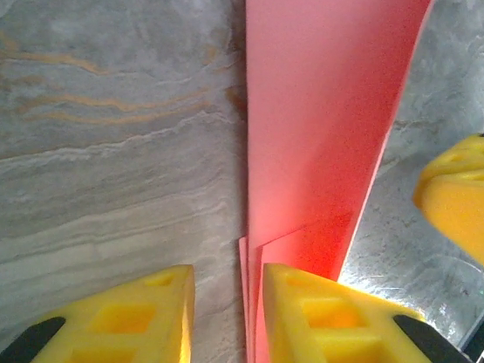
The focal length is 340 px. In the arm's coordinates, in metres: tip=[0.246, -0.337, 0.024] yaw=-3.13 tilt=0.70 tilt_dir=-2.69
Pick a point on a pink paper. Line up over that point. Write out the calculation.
Pink paper: at (337, 10)
Spot straight below the gripper: (207, 269)
Gap right in the image ~ 0.049 m
Gap up in the image ~ 0.077 m
Image right, in the arm's axes = (cos(yaw), sin(yaw)) = (cos(-3.13), sin(-3.13)) = (-1.000, -0.012)
Image up, in the arm's axes = (-sin(yaw), cos(yaw)) = (0.012, -1.000)
Move = gap right * image right + gap up * image up = 0.049 * (-1.000, -0.012) + 0.077 * (0.012, -1.000) = (-0.048, -0.078) m
Goal = tip + move = (0.246, -0.337) + (-0.048, -0.078) = (0.198, -0.415) m
Length of the move = sqrt((-0.048)**2 + (-0.078)**2) = 0.092 m
Lined up before moving (within 0.02 m)? 0.092 >= 0.02, so no
